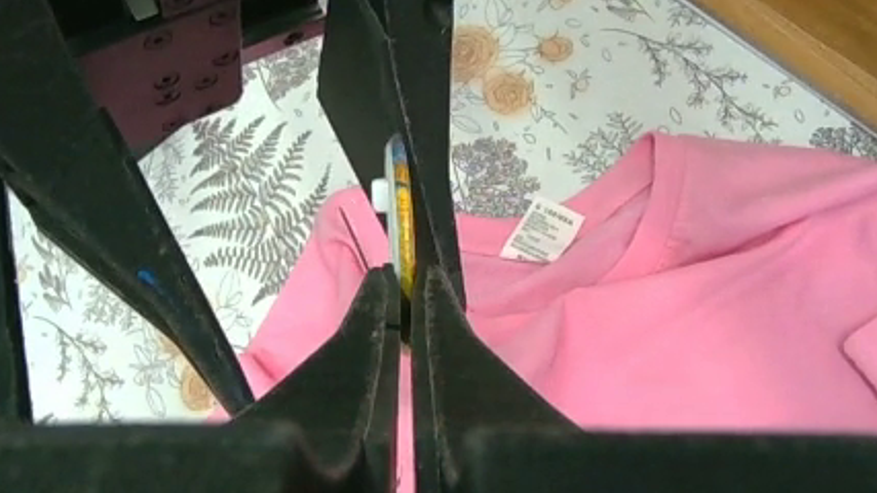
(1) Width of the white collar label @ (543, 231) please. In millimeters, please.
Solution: 28 mm
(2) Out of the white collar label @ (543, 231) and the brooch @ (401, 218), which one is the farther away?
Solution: The white collar label
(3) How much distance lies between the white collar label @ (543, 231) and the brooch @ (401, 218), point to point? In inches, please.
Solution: 11.9 in
